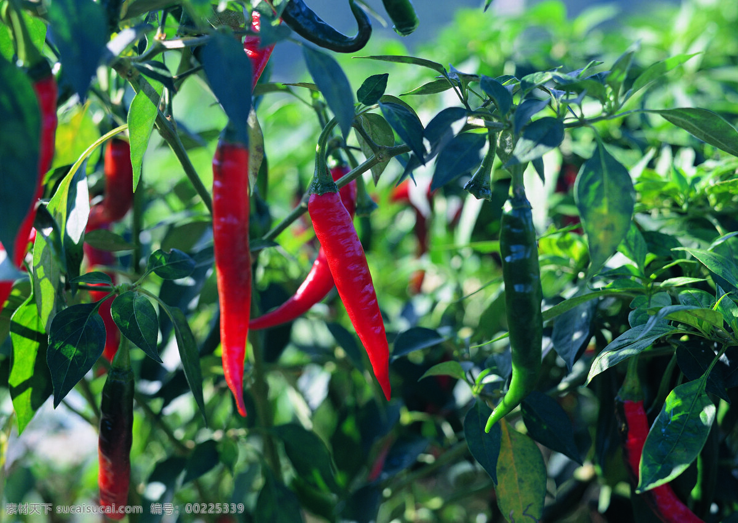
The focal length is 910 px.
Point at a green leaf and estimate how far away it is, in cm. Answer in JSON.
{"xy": [28, 364], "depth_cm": 44.8}
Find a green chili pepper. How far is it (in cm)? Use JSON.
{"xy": [519, 302], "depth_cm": 39.2}
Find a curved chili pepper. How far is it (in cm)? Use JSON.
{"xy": [232, 257], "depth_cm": 40.0}
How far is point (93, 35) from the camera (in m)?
0.333
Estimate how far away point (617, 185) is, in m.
0.364
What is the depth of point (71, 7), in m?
0.336
